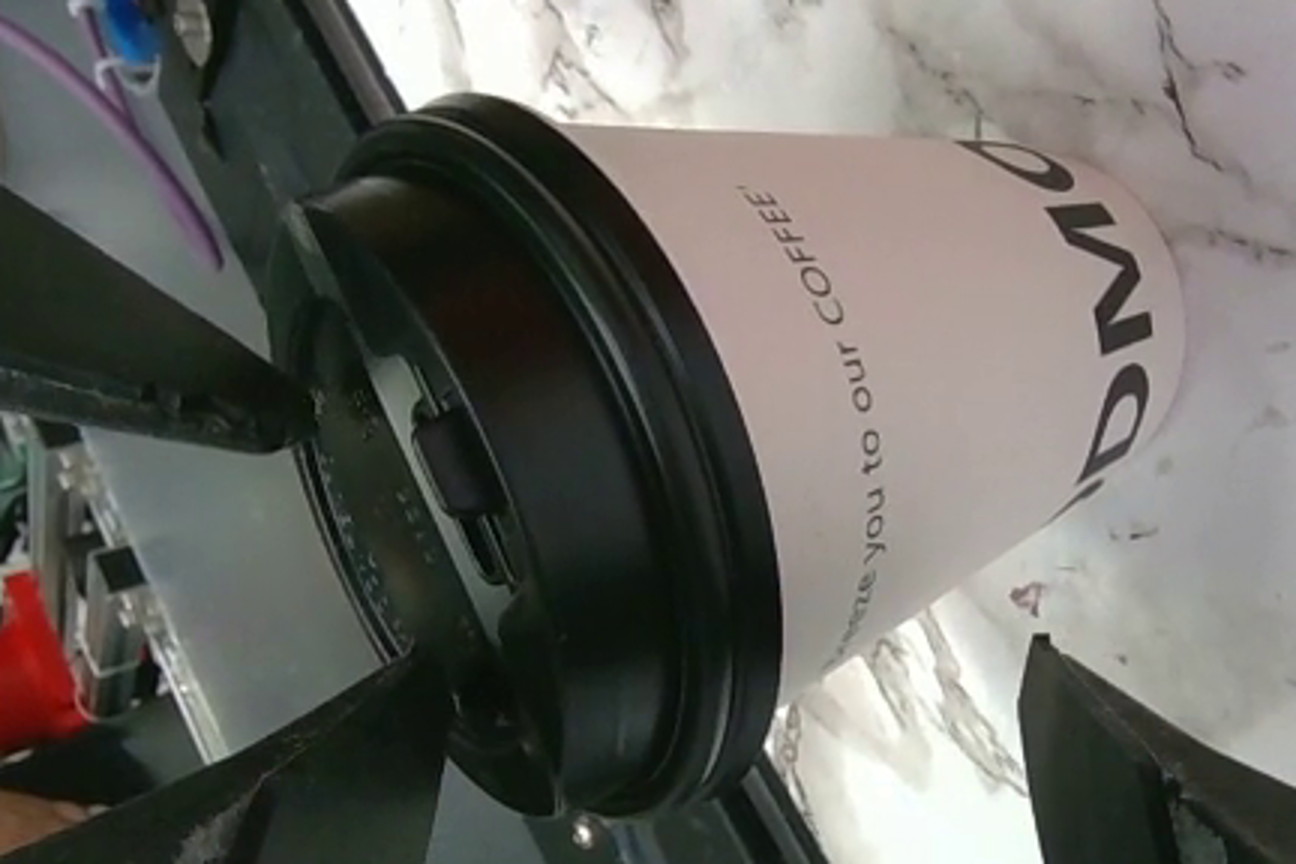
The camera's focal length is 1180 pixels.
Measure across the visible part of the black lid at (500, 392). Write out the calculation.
Real size ≈ 8.2 cm
Edges: (396, 120), (659, 806)
Size in the image = sqrt((659 - 396)^2 + (806 - 120)^2) = 735 px
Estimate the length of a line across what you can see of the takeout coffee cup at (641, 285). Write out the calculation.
Real size ≈ 7.8 cm
Edges: (495, 99), (905, 620)
Size in the image = sqrt((905 - 495)^2 + (620 - 99)^2) = 663 px
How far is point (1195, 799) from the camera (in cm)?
9.5
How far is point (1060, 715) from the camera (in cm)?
13.1
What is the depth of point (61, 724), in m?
0.990
